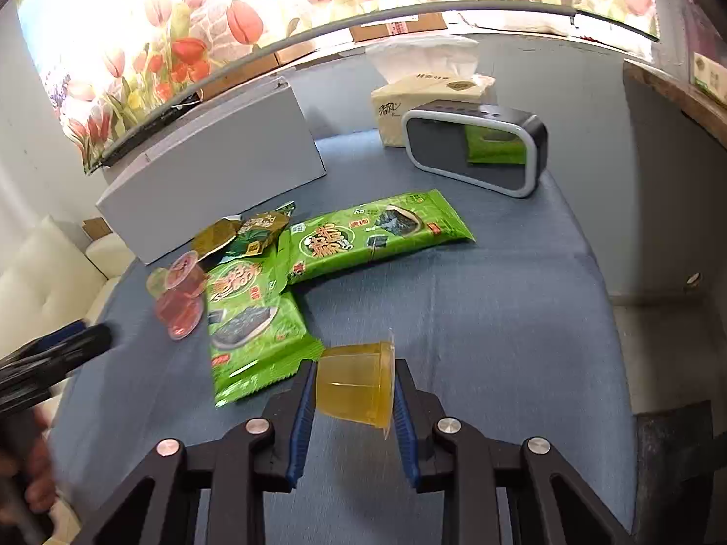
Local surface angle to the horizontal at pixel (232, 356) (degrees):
5°
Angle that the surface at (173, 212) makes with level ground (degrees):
89°
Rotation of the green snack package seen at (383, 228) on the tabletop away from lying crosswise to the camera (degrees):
12°
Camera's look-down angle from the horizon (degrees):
45°
